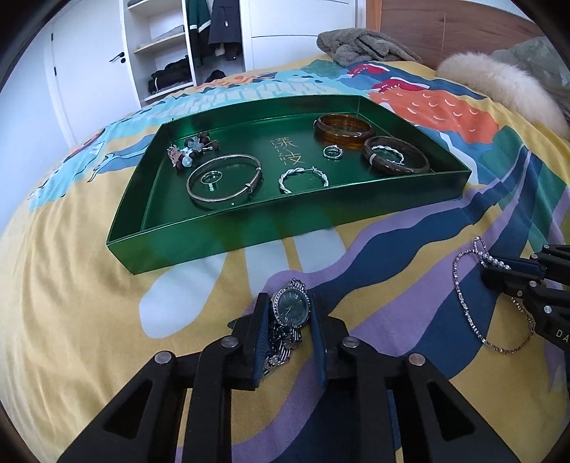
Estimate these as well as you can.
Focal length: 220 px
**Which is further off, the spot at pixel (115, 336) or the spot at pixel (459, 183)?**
the spot at pixel (459, 183)

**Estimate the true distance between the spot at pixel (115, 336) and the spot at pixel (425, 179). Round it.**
0.24 m

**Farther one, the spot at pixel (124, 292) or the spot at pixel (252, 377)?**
the spot at pixel (124, 292)

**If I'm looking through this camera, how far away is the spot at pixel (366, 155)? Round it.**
0.20 m

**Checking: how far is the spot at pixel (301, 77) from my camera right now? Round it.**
0.53 m

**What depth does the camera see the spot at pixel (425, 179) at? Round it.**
0.14 m

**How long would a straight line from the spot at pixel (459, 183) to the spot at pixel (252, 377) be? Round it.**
0.22 m

